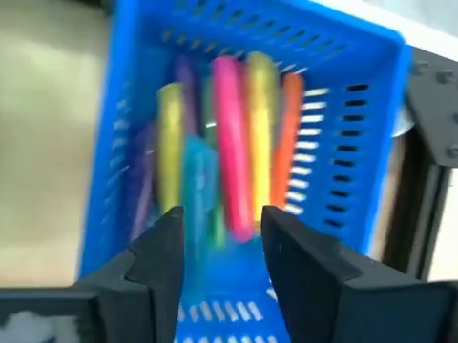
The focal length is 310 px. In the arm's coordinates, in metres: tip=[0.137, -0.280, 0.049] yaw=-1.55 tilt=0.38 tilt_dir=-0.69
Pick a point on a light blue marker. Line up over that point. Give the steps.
Light blue marker: pixel (200, 191)
Where the gripper would land: (211, 209)
Offset right in the picture: about -0.005 m
Offset up in the picture: about 0.008 m
Picture right, in the arm's axes = (cos(yaw), sin(yaw)) = (cos(-1.55), sin(-1.55)) = (0.021, -1.000)
Picture up, in the arm's axes = (-sin(yaw), cos(yaw)) = (1.000, 0.021)
Move = offset right * picture right + offset up * picture up = -0.005 * (0.021, -1.000) + 0.008 * (1.000, 0.021) = (0.008, 0.005) m
New position = tip + move = (0.137, -0.280) + (0.008, 0.005) = (0.145, -0.275) m
Length of the move = sqrt(0.008^2 + 0.005^2) = 0.009 m
Lined up already (within 0.02 m)? 0.009 < 0.02, so yes
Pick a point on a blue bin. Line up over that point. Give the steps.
Blue bin: pixel (251, 133)
Where the gripper would land: (211, 209)
Offset right in the picture: about 0.023 m
Offset up in the picture: about 0.033 m
Picture right, in the arm's axes = (cos(yaw), sin(yaw)) = (cos(-1.55), sin(-1.55)) = (0.021, -1.000)
Picture up, in the arm's axes = (-sin(yaw), cos(yaw)) = (1.000, 0.021)
Move = offset right * picture right + offset up * picture up = 0.023 * (0.021, -1.000) + 0.033 * (1.000, 0.021) = (0.033, -0.022) m
New position = tip + move = (0.137, -0.280) + (0.033, -0.022) = (0.170, -0.302) m
Length of the move = sqrt(0.033^2 + (-0.022)^2) = 0.040 m
Lined up already (within 0.02 m)? 0.040 >= 0.02, so no
